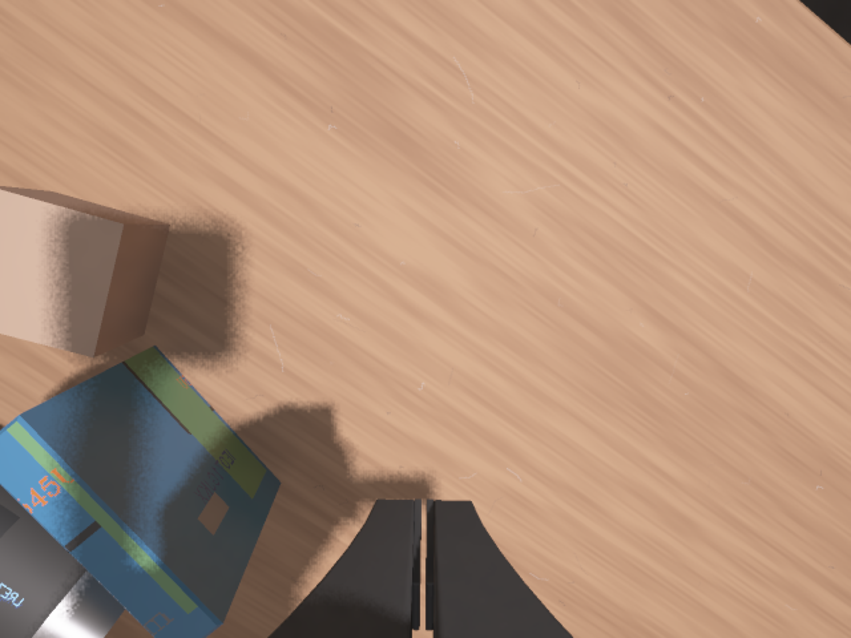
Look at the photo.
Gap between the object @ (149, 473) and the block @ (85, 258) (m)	0.005
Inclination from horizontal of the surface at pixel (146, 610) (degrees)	0
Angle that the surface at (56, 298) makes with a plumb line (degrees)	90
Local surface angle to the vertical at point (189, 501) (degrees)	0
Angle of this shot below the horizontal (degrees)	81
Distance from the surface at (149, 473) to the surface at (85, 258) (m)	0.059
